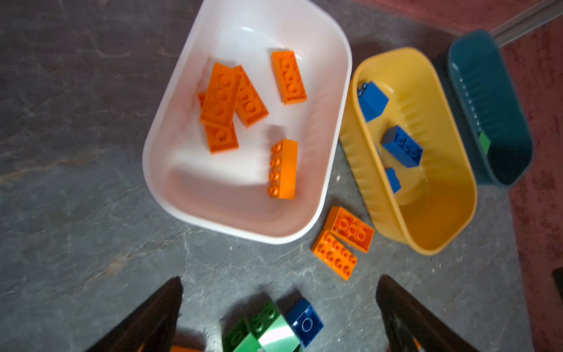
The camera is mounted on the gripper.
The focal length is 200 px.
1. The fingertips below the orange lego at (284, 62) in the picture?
yes
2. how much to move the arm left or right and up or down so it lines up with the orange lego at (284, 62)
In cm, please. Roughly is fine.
right: 1 cm, up: 9 cm
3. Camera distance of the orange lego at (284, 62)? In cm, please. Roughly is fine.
26 cm
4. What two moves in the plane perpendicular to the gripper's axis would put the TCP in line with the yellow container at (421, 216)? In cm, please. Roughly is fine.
right: 23 cm, down: 11 cm
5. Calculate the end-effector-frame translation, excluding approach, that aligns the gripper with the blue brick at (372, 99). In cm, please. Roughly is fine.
right: 14 cm, up: 5 cm
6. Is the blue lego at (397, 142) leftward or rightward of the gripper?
right
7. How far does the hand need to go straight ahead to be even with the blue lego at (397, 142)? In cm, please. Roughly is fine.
23 cm
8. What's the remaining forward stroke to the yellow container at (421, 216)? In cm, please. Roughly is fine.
19 cm
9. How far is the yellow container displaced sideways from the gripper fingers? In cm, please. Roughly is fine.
right: 23 cm
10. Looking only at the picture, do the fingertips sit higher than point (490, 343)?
yes
